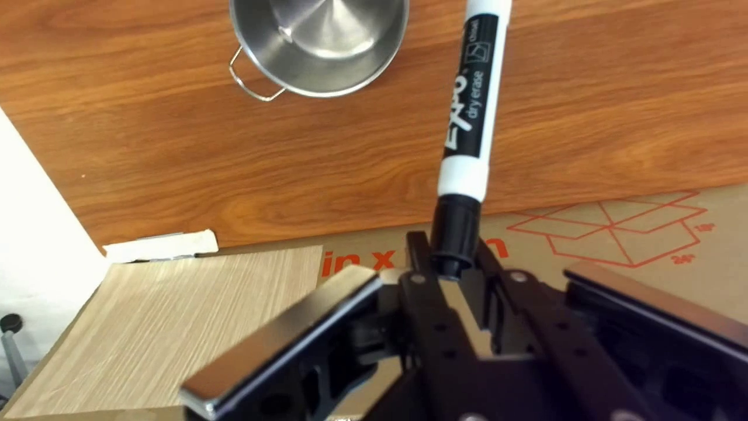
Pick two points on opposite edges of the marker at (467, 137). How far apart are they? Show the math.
Physical size ≈ 1.7 cm
Edge pixels: (446, 135), (492, 141)
Size in pixels = √((492 − 446)² + (141 − 135)²) = 46 px
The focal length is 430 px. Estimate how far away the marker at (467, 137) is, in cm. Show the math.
Distance = focal length × physical size ÷ size in pixels = 430 × 1.7 ÷ 46 = 15.9 cm
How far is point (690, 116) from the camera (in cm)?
32.2
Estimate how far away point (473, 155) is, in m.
0.156
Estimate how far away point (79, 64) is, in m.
0.326
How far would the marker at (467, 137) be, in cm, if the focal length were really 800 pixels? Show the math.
Distance = focal length × physical size ÷ size in pixels = 800 × 1.7 ÷ 46 = 29.6 cm
